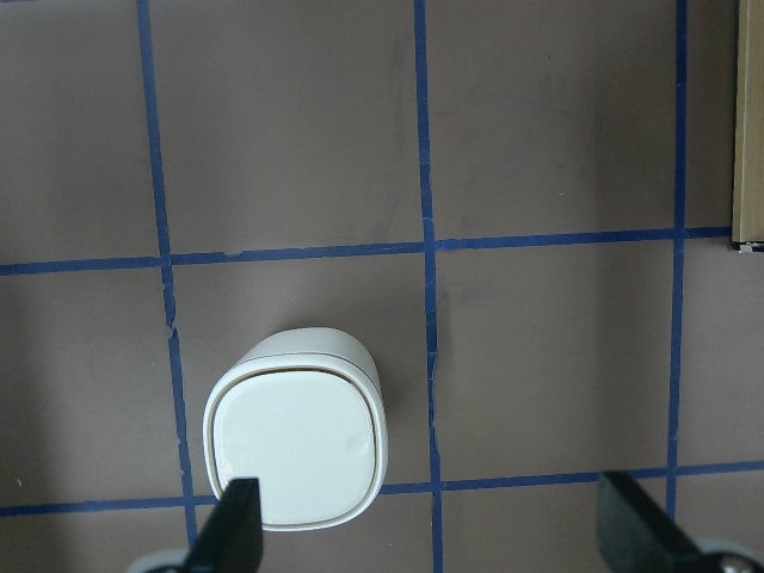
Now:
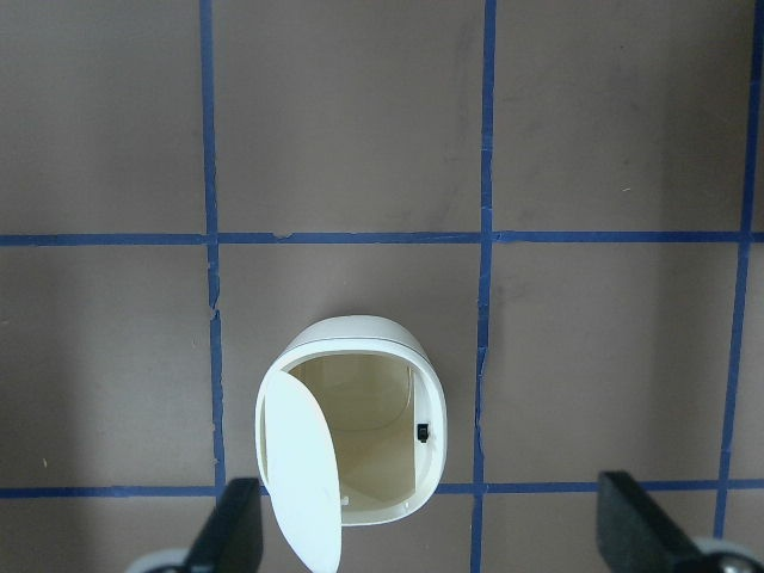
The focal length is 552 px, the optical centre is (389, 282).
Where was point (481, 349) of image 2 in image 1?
[431, 353]
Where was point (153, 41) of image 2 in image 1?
[97, 74]
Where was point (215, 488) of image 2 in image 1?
[184, 499]
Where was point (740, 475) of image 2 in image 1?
[688, 462]
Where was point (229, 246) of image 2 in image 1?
[183, 267]
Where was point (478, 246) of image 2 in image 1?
[421, 255]
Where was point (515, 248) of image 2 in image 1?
[457, 256]
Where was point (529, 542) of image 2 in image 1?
[488, 536]
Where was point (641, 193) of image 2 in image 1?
[576, 197]
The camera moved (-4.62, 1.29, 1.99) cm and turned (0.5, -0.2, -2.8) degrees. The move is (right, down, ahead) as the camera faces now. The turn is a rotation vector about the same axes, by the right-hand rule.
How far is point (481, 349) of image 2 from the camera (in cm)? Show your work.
In image 1: (431, 353)
Lens distortion: small
With the camera's turn undone = (431, 353) rotated by (-0.5, 0.2, 2.8) degrees = (429, 360)
Shift in x = 429 − 481 = -52 px
Pixels from centre = 429 − 389 = 40 px
Depth = (focal length × move right − pixels from centre × move ahead) ÷ shift = (552 × (-4.62) − 40 × 1.99) ÷ (-52) = (-2550.24 − 79.6) ÷ (-52) = -2629.84 ÷ (-52) = 50.6 cm
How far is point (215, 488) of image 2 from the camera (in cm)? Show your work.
In image 1: (184, 499)
Lens distortion: small
With the camera's turn undone = (184, 499) rotated by (-0.5, 0.2, 2.8) degrees = (175, 494)
Shift in x = 175 − 215 = -40 px
Pixels from centre = 175 − 389 = -214 px
Depth = (focal length × move right − pixels from centre × move ahead) ÷ shift = (552 × (-4.62) − (-214) × 1.99) ÷ (-40) = (-2550.24 − (-425.86)) ÷ (-40) = -2124.38 ÷ (-40) = 53.1 cm
